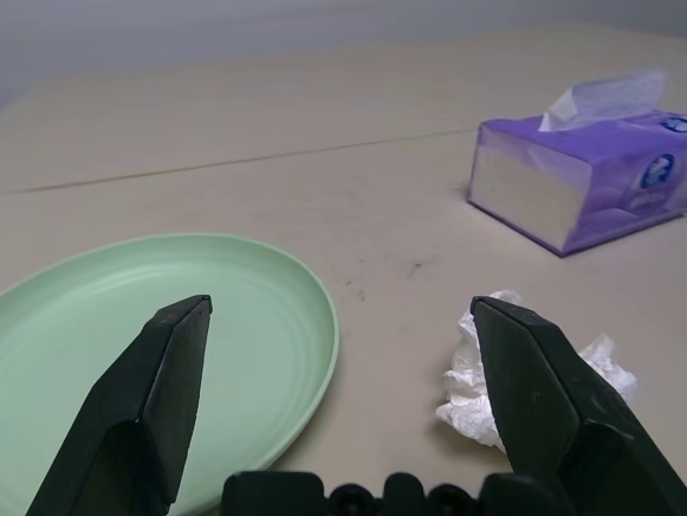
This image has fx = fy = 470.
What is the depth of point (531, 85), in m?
0.640
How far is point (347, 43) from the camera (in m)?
1.167
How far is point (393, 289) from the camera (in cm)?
28.0
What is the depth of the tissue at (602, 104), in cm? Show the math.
Actual size ≈ 2.6 cm
Endpoints: (598, 80), (606, 120)
Apparent size = √((606 - 598)² + (120 - 80)²) = 41 px
Depth = focal length × actual size / apparent size = 470 × 2.6 / 41 = 29.8 cm
